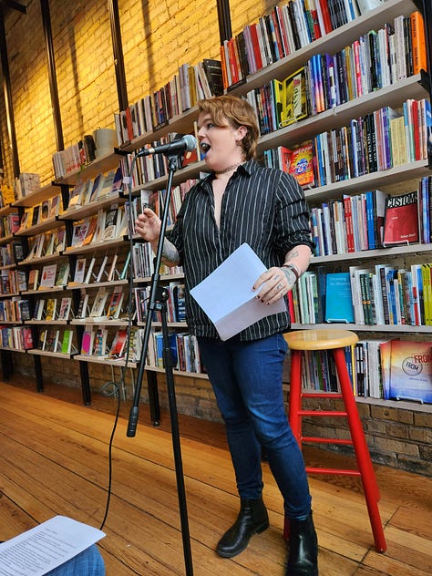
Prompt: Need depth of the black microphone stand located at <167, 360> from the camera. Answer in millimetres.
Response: 1474 mm

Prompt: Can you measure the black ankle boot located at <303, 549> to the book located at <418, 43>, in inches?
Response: 74.6 in

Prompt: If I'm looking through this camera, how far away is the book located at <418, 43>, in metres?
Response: 1.982 m

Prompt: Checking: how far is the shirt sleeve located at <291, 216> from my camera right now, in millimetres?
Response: 1690 mm

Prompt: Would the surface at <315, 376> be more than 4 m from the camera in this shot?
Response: No

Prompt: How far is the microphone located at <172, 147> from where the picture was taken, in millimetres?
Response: 1524 mm

